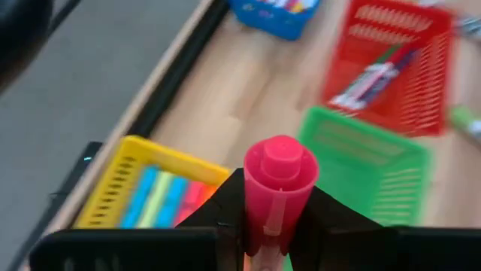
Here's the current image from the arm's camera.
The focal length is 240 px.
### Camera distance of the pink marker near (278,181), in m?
The camera is 0.061 m from the pink marker near (278,181).

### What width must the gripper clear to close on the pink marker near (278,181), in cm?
About 1.7 cm.

